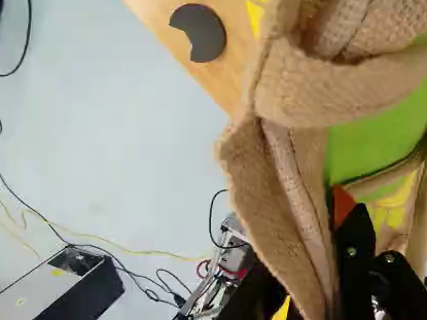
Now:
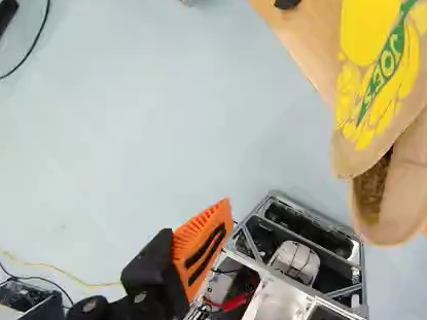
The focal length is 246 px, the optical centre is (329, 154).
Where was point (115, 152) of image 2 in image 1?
[126, 144]
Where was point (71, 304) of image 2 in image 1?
[121, 266]
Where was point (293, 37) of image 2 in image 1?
[226, 93]
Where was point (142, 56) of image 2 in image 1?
[127, 46]
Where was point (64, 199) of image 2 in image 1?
[94, 184]
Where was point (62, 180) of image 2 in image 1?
[88, 168]
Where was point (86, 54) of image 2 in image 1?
[76, 47]
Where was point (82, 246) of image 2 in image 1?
[119, 222]
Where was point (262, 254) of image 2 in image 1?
hidden
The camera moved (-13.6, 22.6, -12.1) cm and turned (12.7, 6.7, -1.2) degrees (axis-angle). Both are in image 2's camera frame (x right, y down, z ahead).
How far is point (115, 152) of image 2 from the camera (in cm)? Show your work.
Match in image 1: (126, 144)
Lens distortion: small
With the camera's turn undone = (126, 144) rotated by (-12.7, -6.7, 1.2) degrees = (68, 196)
Disparity in x = 68 - 115 = -47 px
Pixels from centre = 68 - 329 = -261 px
Depth = (focal length * move right - pixels from centre * move ahead) / disparity = (246 * (-13.6) - (-261) * (-12.1)) / (-47) = (-3345.6 - 3158.1) / (-47) = -6503.7 / (-47) = 138.4 cm
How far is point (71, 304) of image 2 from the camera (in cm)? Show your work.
Match in image 1: (121, 266)
Lens distortion: too large to triangulate
Depth: about 166.3 cm
